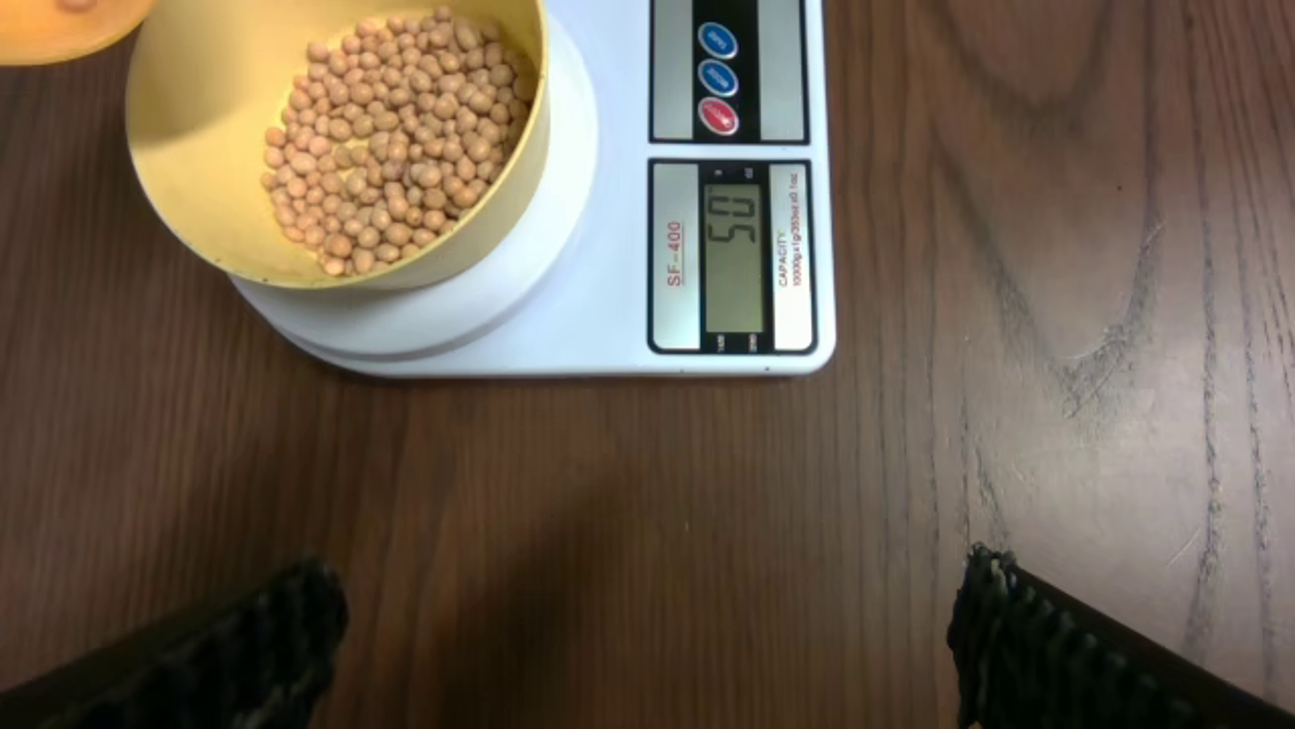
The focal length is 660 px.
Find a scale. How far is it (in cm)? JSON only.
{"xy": [654, 274], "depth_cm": 21.6}
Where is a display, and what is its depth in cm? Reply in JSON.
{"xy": [735, 229], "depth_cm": 21.9}
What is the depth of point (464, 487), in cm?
22.7
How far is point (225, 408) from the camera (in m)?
0.25
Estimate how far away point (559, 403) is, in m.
0.23
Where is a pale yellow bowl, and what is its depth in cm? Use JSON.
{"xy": [217, 61], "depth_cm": 19.5}
